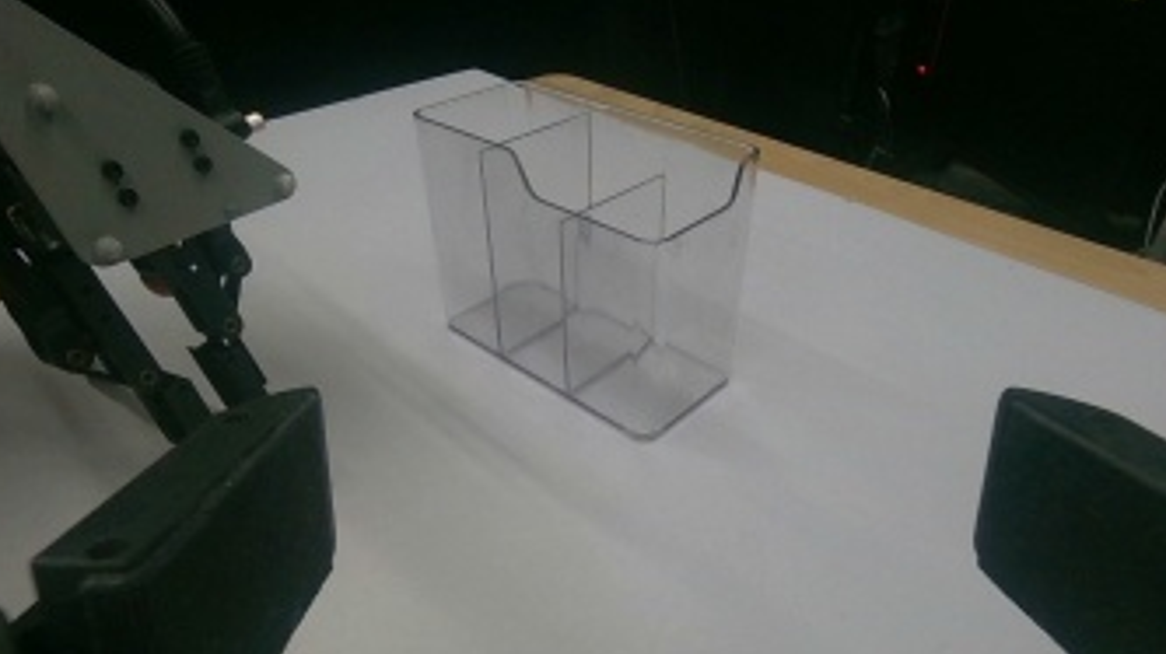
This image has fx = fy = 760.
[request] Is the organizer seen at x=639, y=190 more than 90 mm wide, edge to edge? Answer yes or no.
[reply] yes
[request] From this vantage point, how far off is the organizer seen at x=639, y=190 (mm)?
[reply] 290
